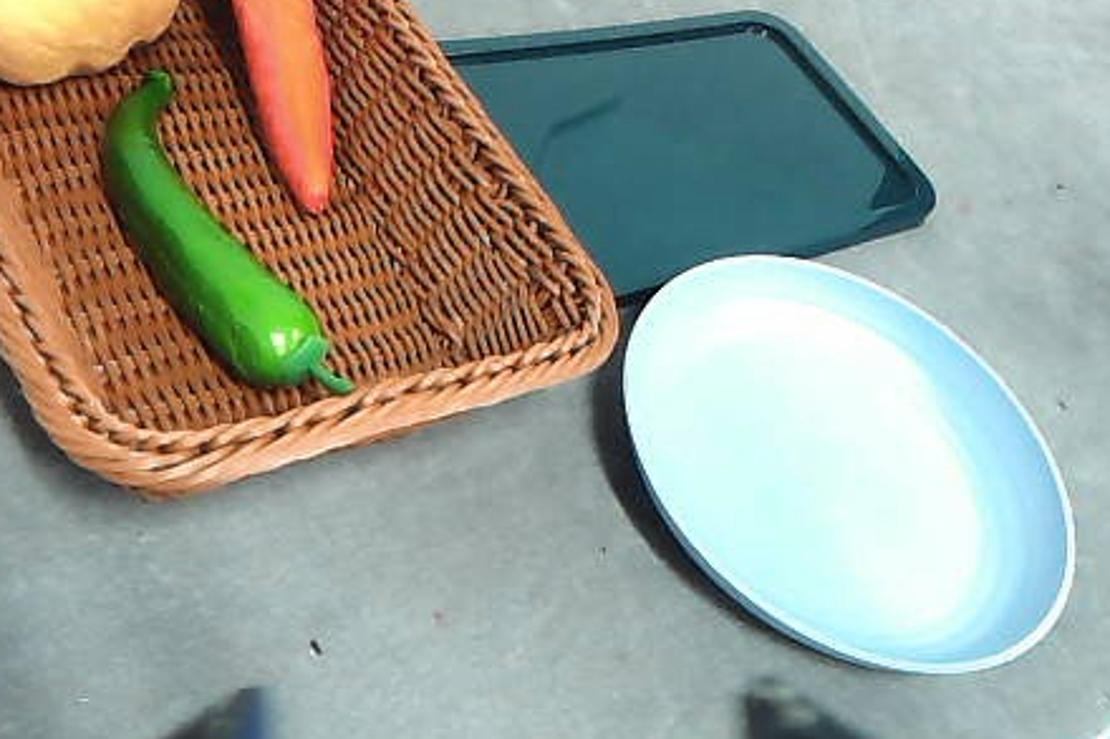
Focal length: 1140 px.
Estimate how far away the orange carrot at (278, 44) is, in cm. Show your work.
Real span ≈ 3.0 cm
Edges: (247, 52), (322, 33)
Apparent span = sqrt((322 - 247)^2 + (52 - 33)^2) = 77 px
Distance = focal length * real span / apparent span = 1140 * 3.0 / 77 = 44.4 cm
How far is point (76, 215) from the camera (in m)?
0.406
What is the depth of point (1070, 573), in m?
0.463
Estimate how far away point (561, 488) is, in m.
0.428
